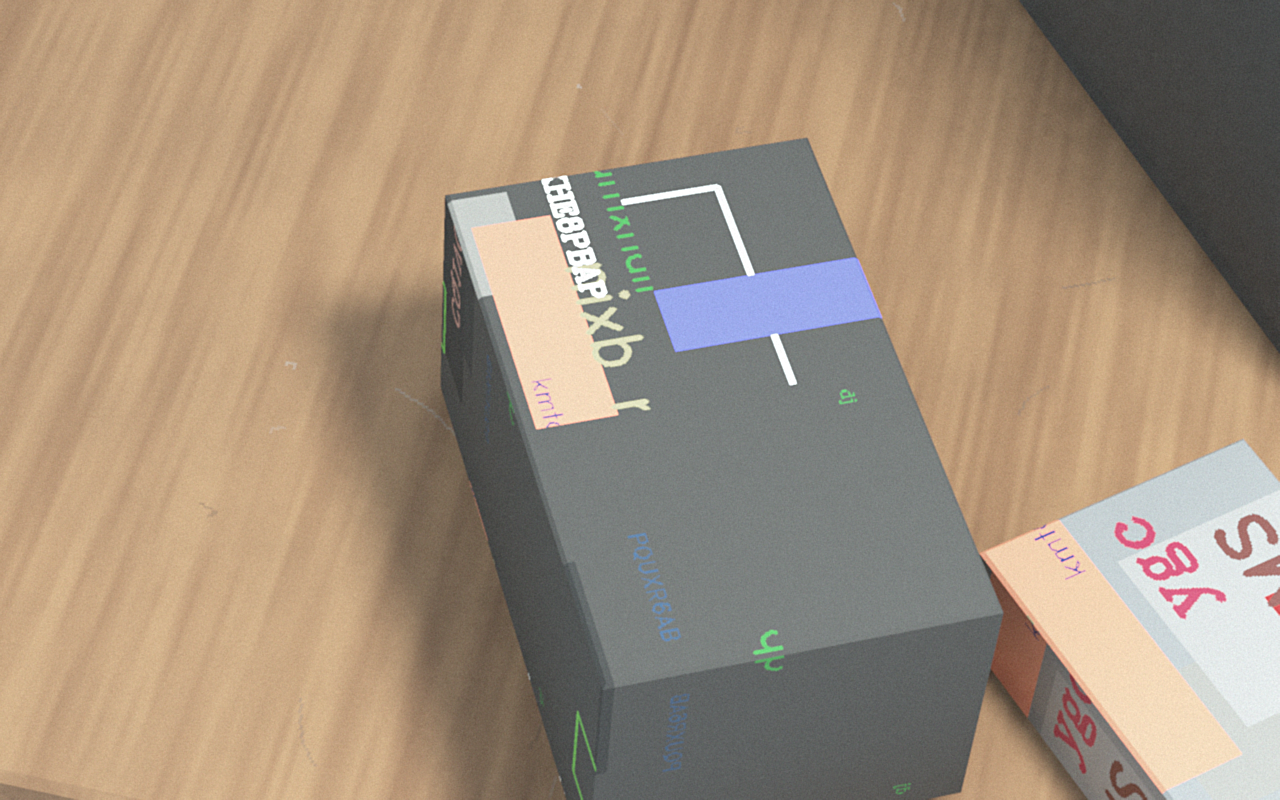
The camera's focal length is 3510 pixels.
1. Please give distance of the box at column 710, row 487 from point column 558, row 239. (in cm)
7.0
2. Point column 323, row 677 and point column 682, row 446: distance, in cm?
9.6
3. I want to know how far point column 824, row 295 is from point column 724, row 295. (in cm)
2.1
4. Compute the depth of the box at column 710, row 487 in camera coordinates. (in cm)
68.3
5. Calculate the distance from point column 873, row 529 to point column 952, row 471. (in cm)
9.6
